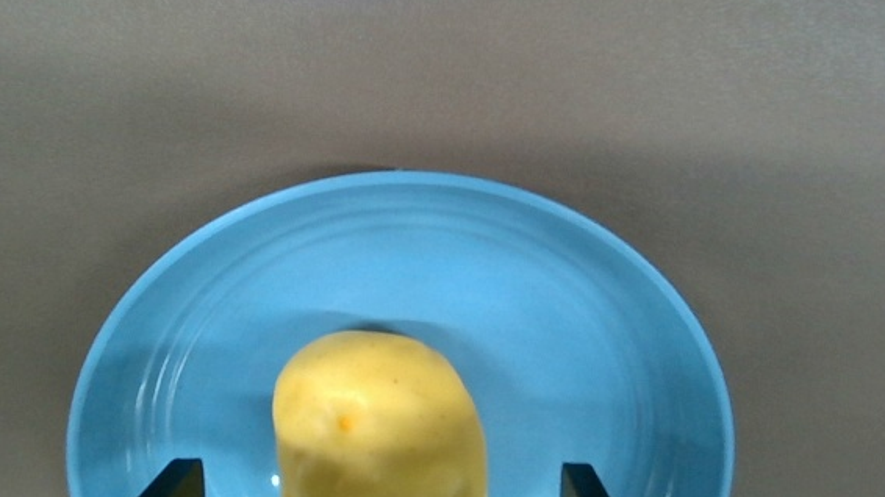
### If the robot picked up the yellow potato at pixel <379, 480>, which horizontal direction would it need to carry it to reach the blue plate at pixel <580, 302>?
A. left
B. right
B. right

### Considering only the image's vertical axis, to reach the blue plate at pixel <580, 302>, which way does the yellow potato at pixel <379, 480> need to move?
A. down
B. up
B. up

